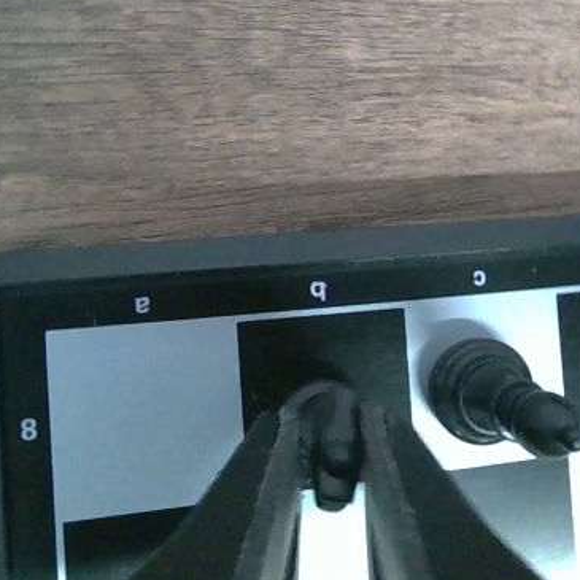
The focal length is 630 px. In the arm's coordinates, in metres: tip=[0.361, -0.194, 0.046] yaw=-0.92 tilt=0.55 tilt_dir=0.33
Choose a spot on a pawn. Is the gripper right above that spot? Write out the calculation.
Pawn: at (487, 401)
Where the gripper would land: (332, 446)
Offset right in the picture ≈ 0.029 m
Offset up in the picture ≈ 0.005 m
Picture right, in the arm's axes = (cos(yaw), sin(yaw)) = (cos(-0.92), sin(-0.92)) = (0.606, -0.796)
Picture up, in the arm's axes = (-sin(yaw), cos(yaw)) = (0.796, 0.606)
Move = offset right * picture right + offset up * picture up = 0.029 * (0.606, -0.796) + 0.005 * (0.796, 0.606) = (0.022, -0.020) m
New position = tip + move = (0.361, -0.194) + (0.022, -0.020) = (0.383, -0.214) m
Distance to move = sqrt(0.022^2 + (-0.020)^2) = 0.030 m
Lined up (within 0.02 m)? 0.030 >= 0.02, so no
